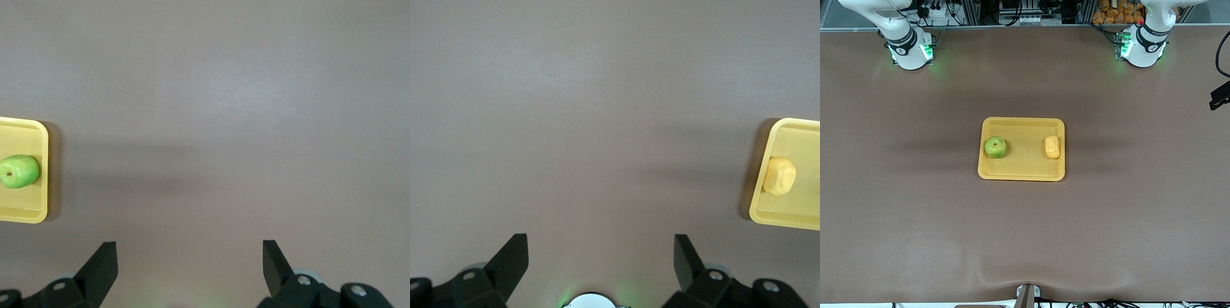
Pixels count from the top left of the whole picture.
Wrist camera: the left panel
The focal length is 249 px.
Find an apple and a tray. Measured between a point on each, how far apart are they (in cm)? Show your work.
Apple: at (19, 171), depth ≈ 57.0 cm
Tray: at (26, 215), depth ≈ 64.1 cm
Difference in the image plane ≈ 12.5 cm
Depth difference = 64.1 - 57.0 = 7.1 cm
Distance = sqrt(difference in the image plane^2 + depth difference^2) = sqrt(12.5^2 + 7.1^2) = 14.4 cm
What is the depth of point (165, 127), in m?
0.623
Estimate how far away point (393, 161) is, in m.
0.642
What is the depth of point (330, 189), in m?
0.653
